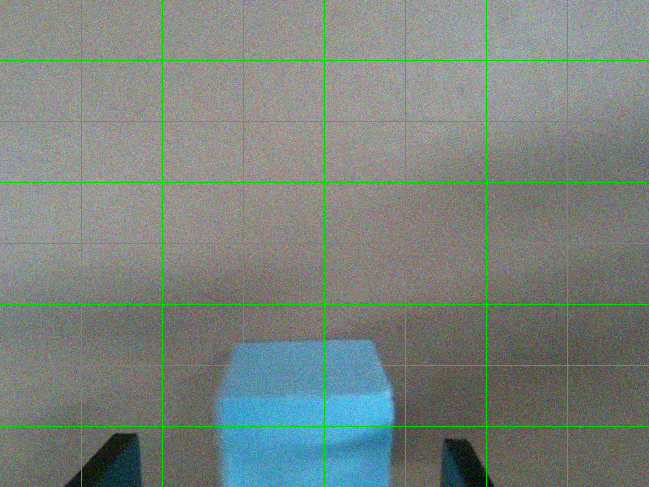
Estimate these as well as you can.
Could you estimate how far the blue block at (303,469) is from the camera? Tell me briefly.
149 mm or so.
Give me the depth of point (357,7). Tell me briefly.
I'd estimate 183 mm.
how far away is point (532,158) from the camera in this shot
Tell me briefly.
Roughly 190 mm.
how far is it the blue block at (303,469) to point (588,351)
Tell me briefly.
Straight line: 124 mm.
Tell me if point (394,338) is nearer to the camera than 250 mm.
yes
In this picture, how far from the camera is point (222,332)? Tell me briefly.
Estimated at 195 mm.
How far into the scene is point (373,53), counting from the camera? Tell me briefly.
185 mm or so.
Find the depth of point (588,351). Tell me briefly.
I'd say 199 mm.
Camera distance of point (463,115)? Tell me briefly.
That's 188 mm.
